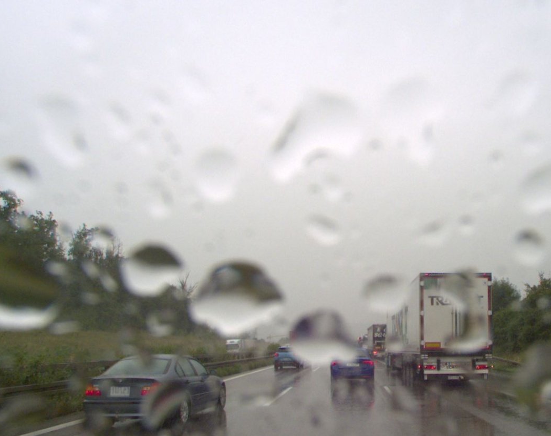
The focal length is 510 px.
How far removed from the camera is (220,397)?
39.6 ft

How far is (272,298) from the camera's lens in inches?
2971

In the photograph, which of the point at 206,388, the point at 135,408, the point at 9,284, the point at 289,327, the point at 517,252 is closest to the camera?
the point at 135,408

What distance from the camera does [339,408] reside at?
59.4 feet

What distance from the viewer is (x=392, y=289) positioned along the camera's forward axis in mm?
17807

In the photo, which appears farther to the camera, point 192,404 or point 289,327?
point 289,327

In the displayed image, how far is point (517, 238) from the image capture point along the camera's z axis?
16945 mm

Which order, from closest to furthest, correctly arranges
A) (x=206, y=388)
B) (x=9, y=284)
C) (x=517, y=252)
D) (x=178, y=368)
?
1. (x=178, y=368)
2. (x=206, y=388)
3. (x=517, y=252)
4. (x=9, y=284)

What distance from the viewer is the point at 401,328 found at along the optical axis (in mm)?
17438

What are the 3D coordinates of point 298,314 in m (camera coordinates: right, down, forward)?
(3.58, 14.20, 74.92)

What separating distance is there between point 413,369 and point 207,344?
1377cm

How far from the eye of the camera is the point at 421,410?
16391 millimetres

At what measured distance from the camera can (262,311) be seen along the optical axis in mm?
75159

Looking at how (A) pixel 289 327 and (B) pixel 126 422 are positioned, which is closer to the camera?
(B) pixel 126 422

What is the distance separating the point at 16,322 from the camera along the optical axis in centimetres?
6729

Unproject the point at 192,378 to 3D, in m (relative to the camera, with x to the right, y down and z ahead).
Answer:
(-1.48, 2.85, 9.06)

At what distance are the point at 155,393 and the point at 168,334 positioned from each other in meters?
1.09

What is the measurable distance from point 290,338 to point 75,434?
221ft

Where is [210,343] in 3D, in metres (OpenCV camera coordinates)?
(-3.45, 6.81, 27.88)

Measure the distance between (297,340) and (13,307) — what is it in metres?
41.2

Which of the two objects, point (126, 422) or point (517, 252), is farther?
point (517, 252)

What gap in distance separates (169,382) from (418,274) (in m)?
11.1

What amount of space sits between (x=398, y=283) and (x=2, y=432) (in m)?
12.5
